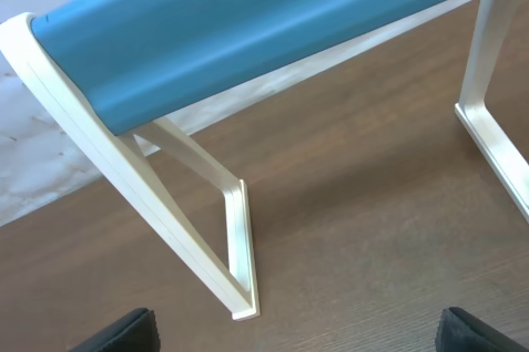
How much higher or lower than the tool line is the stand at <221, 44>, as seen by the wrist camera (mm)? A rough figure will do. Nudge it 58mm up.
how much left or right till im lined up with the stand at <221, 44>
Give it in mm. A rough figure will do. From here, 43mm left.
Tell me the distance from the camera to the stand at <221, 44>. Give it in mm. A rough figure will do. 194mm from the camera.
